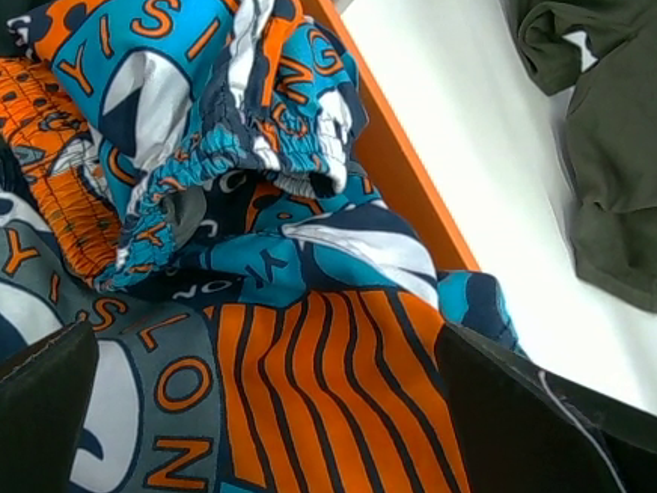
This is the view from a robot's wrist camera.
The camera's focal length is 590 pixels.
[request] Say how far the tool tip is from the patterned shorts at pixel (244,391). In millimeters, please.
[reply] about 46 millimeters
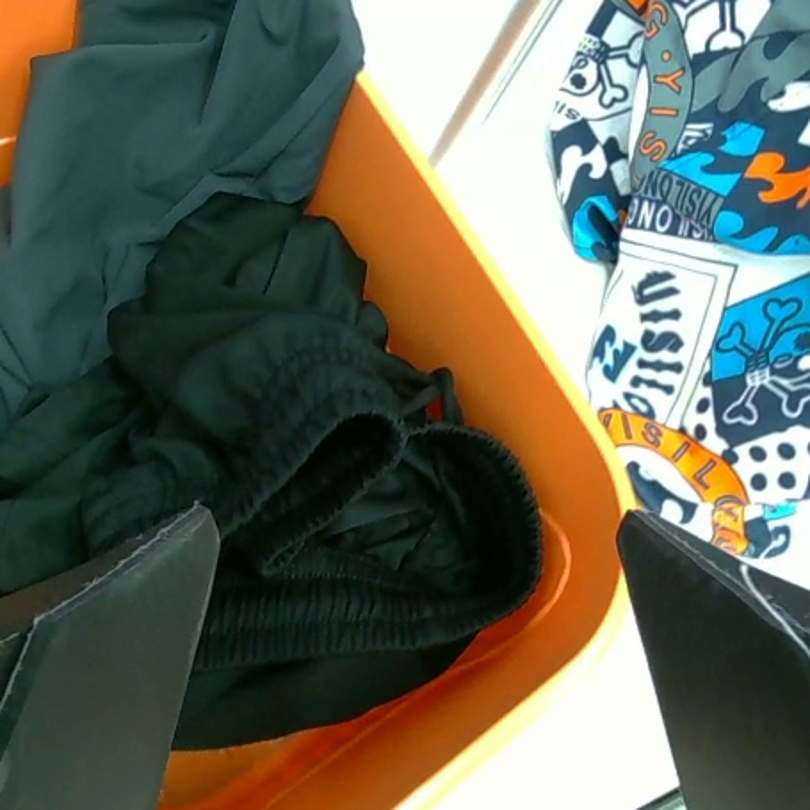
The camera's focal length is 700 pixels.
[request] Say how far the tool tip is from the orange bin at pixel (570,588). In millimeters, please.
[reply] about 170 millimeters
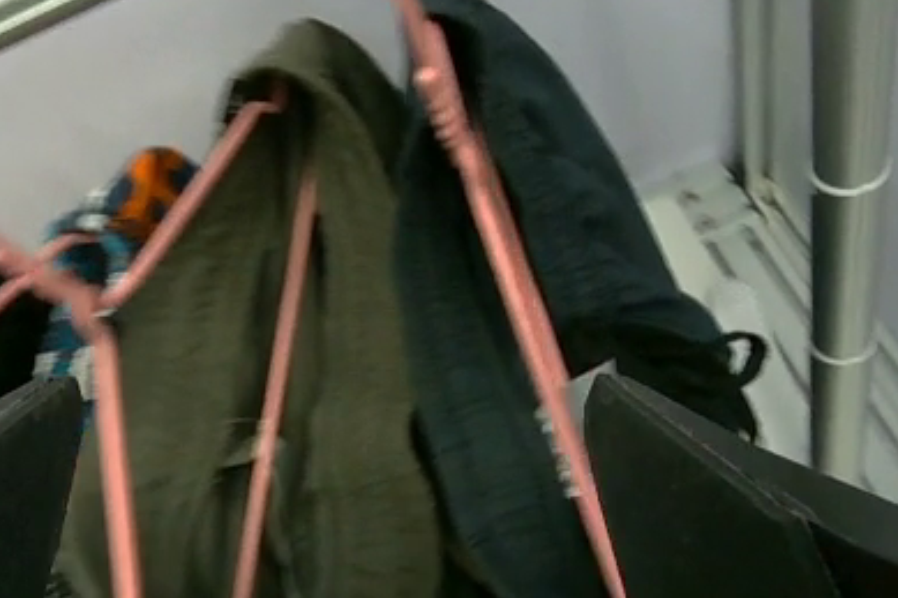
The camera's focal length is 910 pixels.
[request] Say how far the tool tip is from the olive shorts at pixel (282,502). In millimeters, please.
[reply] about 217 millimeters
